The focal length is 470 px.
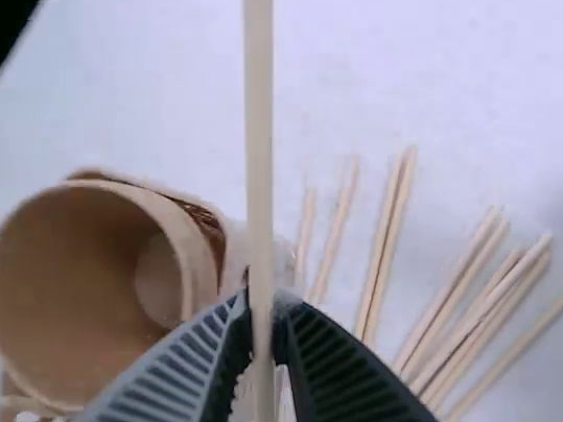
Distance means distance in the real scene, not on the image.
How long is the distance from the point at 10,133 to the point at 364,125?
0.924 ft

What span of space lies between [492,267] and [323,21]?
19.8cm

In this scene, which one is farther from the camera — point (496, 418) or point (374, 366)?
point (496, 418)

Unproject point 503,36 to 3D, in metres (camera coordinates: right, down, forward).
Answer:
(0.143, -0.113, 0.311)

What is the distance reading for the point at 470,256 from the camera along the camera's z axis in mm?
307

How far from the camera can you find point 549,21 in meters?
0.306

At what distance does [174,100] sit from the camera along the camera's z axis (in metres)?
0.349

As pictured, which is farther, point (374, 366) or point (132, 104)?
point (132, 104)

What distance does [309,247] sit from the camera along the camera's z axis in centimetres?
32.5

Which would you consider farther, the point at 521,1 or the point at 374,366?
the point at 521,1

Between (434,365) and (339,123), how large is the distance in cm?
16.8

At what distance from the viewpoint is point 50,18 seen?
37.8 centimetres

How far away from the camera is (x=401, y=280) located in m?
0.315

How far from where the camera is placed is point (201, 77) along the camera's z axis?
34.6 cm

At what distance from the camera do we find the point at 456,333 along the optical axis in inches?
11.87

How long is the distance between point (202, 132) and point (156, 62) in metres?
0.065

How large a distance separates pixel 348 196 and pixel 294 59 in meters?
0.103

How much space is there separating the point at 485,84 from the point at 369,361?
10.34 inches

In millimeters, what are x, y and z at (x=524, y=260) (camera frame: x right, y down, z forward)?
(152, 31, 301)

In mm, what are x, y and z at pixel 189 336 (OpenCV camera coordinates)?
(-22, 30, 112)

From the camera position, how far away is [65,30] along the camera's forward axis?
1.230 ft
